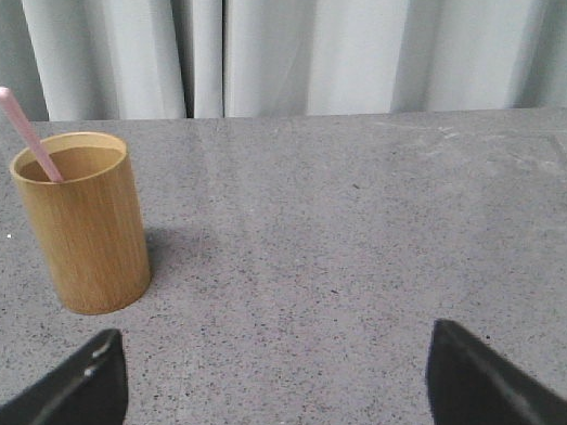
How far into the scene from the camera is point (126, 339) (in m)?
0.42

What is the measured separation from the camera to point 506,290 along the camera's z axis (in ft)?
1.52

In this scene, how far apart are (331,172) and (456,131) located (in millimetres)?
200

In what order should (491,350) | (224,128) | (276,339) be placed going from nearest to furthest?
(491,350) → (276,339) → (224,128)

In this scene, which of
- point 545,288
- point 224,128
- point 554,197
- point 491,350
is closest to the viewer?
point 491,350

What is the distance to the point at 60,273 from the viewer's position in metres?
0.41

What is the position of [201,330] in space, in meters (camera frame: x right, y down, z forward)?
(-0.066, 0.094, 0.425)

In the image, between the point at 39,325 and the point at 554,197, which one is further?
the point at 554,197

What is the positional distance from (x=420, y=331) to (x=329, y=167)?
0.26 m

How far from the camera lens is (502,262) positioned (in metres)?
0.49

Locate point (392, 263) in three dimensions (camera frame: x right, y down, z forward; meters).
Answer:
(0.101, 0.047, 0.492)

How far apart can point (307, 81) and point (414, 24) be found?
0.16 m

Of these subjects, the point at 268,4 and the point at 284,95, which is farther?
the point at 284,95

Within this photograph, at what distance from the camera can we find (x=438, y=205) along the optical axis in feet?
1.87

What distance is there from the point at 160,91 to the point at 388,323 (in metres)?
0.46

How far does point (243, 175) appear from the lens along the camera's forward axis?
0.62 metres

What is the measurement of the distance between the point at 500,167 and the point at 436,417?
57.6 centimetres

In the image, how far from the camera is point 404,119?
742 millimetres

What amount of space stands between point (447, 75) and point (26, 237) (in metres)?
0.58

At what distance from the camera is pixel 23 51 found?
0.72 metres

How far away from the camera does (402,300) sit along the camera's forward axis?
0.45m

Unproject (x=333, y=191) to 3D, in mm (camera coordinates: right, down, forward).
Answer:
(55, -23, 594)
